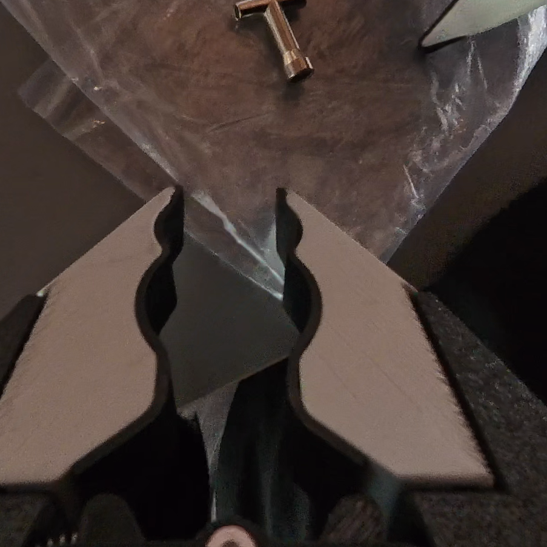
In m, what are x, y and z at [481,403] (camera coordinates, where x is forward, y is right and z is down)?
(0.077, 0.030, 0.019)

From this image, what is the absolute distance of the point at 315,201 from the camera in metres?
0.165

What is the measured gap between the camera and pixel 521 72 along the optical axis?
19.2 cm

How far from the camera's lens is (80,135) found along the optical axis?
0.487ft

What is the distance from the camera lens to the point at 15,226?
0.463ft

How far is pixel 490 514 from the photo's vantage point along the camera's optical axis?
0.210ft

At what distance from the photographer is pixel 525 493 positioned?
0.066 meters

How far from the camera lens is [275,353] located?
15.8cm

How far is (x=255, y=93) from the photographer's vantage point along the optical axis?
0.529 feet

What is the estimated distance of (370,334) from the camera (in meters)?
0.087
